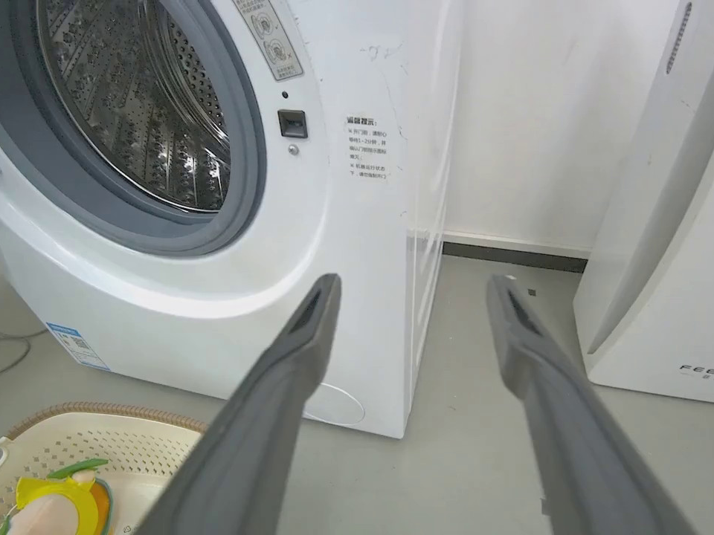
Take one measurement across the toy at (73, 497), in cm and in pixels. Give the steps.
Real size ≈ 10.5 cm
Edges: (15, 497), (111, 497)
Size in pixels = 111 - 15 = 96 px
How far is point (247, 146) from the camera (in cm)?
32.0
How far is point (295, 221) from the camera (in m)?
0.362
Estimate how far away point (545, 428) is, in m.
0.072
